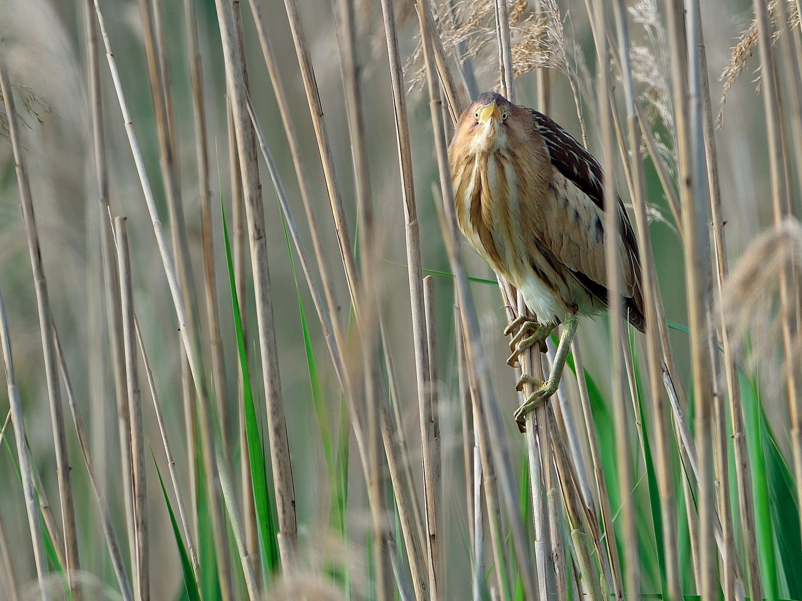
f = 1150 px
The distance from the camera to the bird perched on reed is 0.88 meters.
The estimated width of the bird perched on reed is 0.12 meters.
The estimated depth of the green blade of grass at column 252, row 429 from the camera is 0.79 meters.
